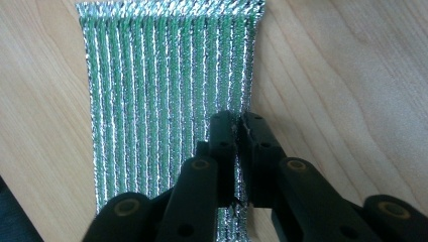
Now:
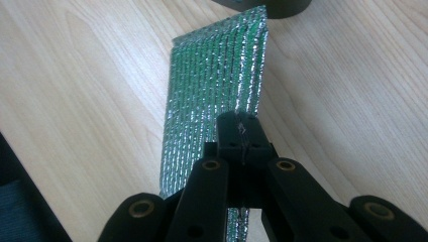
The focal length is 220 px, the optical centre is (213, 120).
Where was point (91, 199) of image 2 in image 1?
[80, 225]
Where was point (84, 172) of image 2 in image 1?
[70, 194]
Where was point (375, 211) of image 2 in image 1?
on the gripper
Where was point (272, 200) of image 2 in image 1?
on the gripper
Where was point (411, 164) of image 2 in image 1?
out of view
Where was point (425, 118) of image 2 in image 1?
out of view
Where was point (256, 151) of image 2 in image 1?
on the gripper
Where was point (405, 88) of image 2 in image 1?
out of view
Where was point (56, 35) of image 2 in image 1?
[20, 14]
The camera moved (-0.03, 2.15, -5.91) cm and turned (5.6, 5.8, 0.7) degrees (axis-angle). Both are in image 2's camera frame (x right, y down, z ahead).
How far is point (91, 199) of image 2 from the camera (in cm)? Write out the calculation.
Match in image 1: (80, 225)
Lens distortion: small
Without the rotation = (80, 225) rotated by (-5.6, -5.8, -0.7) degrees = (40, 264)
Disparity in y = 264 - 199 = 65 px
Pixels from centre = 264 - 120 = 144 px
Depth = (focal length * move down - pixels from centre * move ahead) / disparity = (220 * 2.15 - 144 * (-5.91)) / 65 = (473 - (-851.04)) / 65 = 1324.04 / 65 = 20.4 cm
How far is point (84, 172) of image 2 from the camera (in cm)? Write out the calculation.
Match in image 1: (70, 194)
Lens distortion: small
Without the rotation = (70, 194) rotated by (-5.6, -5.8, -0.7) degrees = (30, 228)
Disparity in y = 228 - 172 = 56 px
Pixels from centre = 228 - 120 = 108 px
Depth = (focal length * move down - pixels from centre * move ahead) / disparity = (220 * 2.15 - 108 * (-5.91)) / 56 = (473 - (-638.28)) / 56 = 1111.28 / 56 = 19.8 cm
